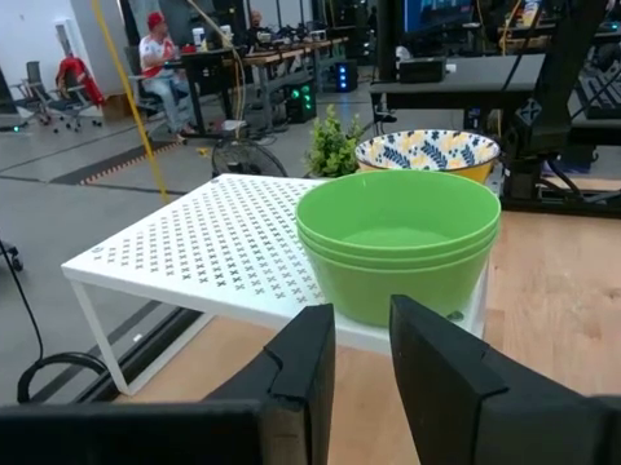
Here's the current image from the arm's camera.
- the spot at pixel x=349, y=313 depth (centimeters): 24.9
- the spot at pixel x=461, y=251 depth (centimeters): 20.8
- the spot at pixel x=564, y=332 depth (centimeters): 44.2
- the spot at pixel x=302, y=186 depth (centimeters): 47.0
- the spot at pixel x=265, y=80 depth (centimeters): 456.2
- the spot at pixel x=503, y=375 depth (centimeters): 6.3
